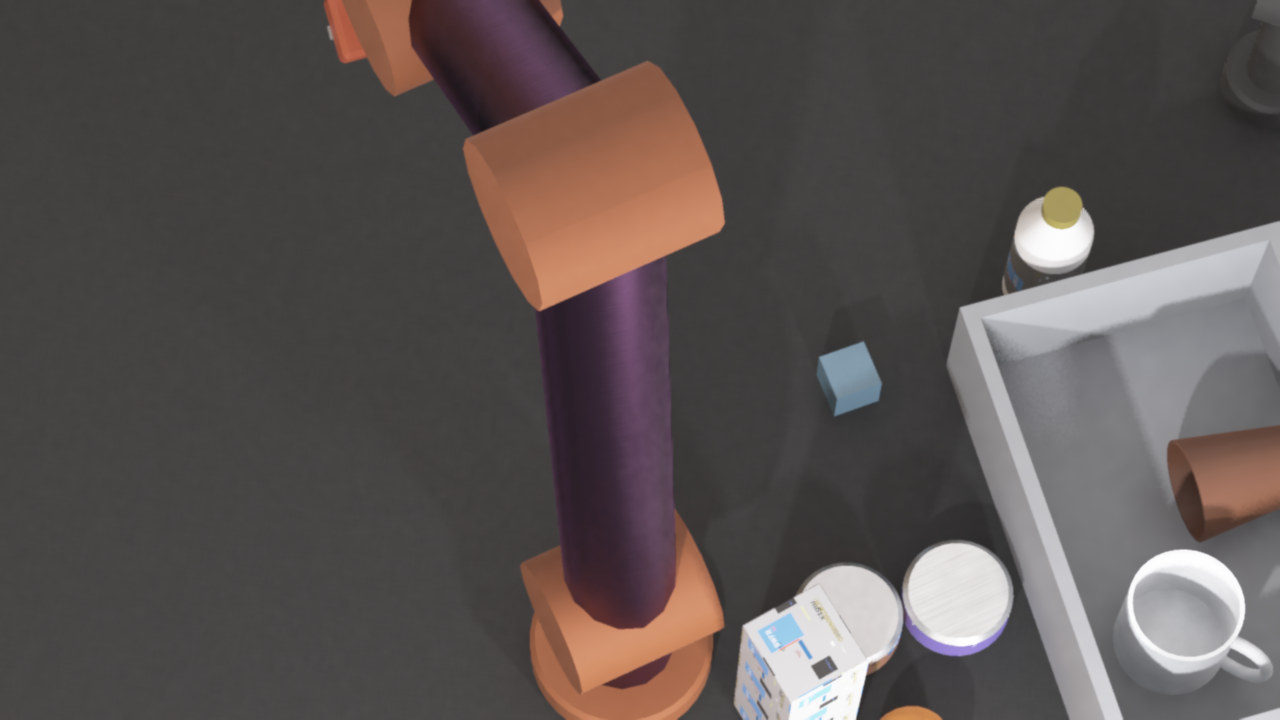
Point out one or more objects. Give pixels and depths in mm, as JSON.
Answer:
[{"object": "bottle", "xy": [1049, 242], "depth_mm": 2769}, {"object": "can", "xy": [956, 597], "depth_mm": 2761}]

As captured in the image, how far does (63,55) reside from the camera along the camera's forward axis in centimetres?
296.6

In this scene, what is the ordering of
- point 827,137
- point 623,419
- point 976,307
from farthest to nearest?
point 827,137, point 976,307, point 623,419

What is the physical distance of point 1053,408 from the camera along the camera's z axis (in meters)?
2.854

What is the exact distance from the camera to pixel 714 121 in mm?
2948

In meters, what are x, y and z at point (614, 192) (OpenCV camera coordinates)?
(-0.014, -0.094, 2.023)

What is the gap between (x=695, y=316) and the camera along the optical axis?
2884mm

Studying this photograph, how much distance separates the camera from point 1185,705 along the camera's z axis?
9.069 feet

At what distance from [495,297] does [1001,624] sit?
0.484m

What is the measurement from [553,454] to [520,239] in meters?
0.385

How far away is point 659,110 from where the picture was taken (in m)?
2.034

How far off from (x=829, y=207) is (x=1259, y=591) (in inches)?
18.20

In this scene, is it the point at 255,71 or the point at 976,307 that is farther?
the point at 255,71

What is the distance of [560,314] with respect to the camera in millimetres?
2150

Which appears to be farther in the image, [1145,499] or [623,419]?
[1145,499]

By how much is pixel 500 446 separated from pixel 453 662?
0.181m

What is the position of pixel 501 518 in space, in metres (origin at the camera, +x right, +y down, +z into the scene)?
(-0.108, 0.124, 2.819)

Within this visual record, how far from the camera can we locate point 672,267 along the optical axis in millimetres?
2900
